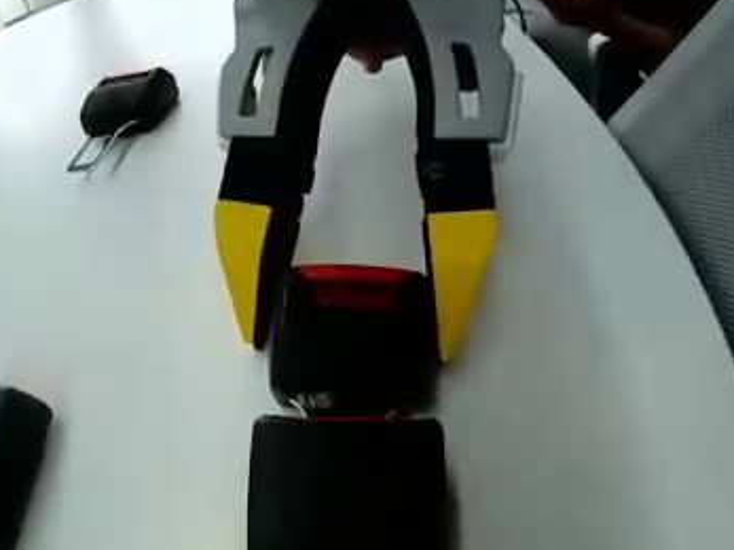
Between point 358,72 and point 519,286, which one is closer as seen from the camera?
point 519,286

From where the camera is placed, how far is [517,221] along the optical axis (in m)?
0.19

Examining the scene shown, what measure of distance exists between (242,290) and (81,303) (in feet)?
0.25

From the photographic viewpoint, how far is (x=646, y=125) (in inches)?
9.48

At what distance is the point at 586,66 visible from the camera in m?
0.69

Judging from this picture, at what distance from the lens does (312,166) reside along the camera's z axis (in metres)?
0.16

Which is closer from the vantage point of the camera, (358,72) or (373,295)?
(373,295)

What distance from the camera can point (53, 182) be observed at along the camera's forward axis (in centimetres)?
20.3

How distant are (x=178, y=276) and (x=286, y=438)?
0.10 metres

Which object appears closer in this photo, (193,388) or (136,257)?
(193,388)

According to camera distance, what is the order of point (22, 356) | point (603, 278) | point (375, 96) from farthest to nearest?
point (375, 96)
point (603, 278)
point (22, 356)

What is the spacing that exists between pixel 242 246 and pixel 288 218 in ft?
0.06

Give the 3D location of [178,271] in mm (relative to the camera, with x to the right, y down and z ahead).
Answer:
(-74, -3, 166)

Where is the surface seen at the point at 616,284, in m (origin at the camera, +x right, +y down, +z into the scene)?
(0.109, 0.000, 0.176)

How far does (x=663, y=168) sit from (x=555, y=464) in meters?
0.21

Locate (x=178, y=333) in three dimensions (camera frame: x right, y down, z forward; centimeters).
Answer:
(-6.7, 1.9, 15.0)

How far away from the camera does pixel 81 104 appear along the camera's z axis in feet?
0.83

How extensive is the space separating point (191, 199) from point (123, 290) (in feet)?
0.17

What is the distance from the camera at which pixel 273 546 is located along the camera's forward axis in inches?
3.31

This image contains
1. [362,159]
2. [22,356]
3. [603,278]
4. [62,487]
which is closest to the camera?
[62,487]

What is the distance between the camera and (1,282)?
162mm

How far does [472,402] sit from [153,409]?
0.350 feet

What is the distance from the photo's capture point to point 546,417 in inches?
5.45
